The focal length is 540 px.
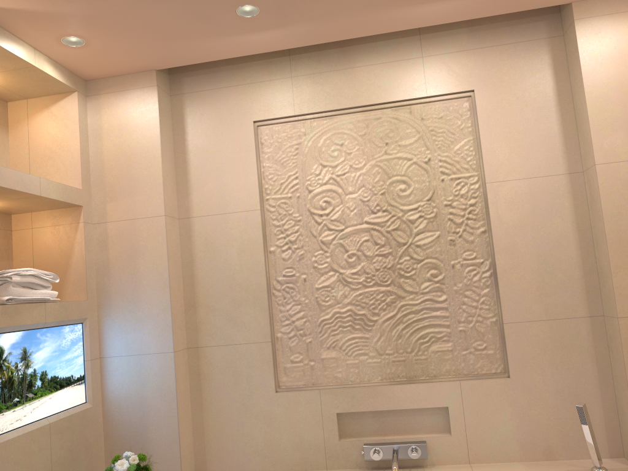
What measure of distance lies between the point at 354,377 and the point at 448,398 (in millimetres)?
432

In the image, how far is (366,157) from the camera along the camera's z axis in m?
2.62

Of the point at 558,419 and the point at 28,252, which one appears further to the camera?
the point at 28,252

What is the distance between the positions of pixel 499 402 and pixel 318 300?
0.93 metres

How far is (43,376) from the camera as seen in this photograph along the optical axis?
7.19ft

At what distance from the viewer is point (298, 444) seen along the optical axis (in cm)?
253

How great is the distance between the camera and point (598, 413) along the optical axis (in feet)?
7.67

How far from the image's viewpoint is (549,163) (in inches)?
96.8

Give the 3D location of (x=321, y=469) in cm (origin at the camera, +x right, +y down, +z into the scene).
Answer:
(3, 108, 251)

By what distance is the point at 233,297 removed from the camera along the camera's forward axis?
104 inches

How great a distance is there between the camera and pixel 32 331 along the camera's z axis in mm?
2160

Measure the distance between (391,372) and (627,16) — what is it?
185 centimetres

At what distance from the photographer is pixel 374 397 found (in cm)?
250

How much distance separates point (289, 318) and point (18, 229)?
4.50 ft

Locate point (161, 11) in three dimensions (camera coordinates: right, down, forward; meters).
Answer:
(-0.60, -0.88, 2.13)

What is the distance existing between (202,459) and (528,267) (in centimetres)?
176

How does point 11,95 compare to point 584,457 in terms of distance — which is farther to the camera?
point 11,95

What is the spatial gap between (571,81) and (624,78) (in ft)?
0.72

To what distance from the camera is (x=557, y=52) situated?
98.2 inches

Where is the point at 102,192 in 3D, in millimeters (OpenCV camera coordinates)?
(-1025, -207, 2638)

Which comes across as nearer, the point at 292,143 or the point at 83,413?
the point at 83,413
